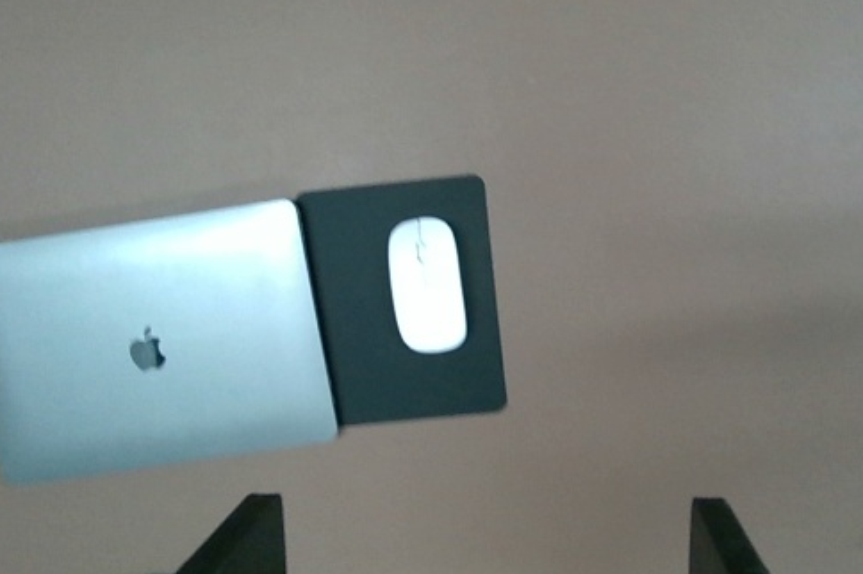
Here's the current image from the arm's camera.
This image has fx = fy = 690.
Distance from the end of the fingers to the white mouse, please.
Answer: approx 0.438 meters
